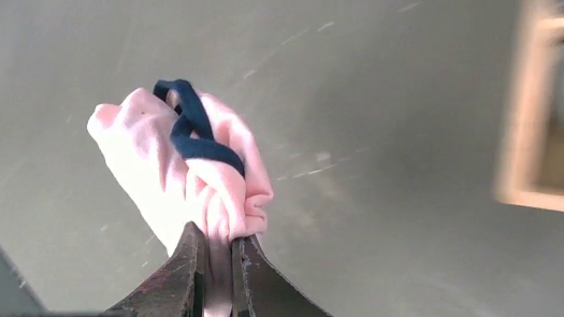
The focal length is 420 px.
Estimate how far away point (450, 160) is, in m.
0.243
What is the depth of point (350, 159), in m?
0.273
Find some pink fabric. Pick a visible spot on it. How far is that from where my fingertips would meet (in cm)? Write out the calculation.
Where the fingertips would meet: pixel (223, 231), depth: about 14.9 cm
Pink fabric: pixel (175, 191), depth: about 14.2 cm
Ahead = object depth - fingertip depth = 14.2 - 14.9 = -0.7 cm
Right of the fingertips: about -1.6 cm
Down from the fingertips: about -1.4 cm
Straight-line distance = sqrt(ahead^2 + right^2 + down^2) = sqrt((-0.7)^2 + (-1.6)^2 + (-1.4)^2) = 2.2 cm
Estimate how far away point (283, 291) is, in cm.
8.6
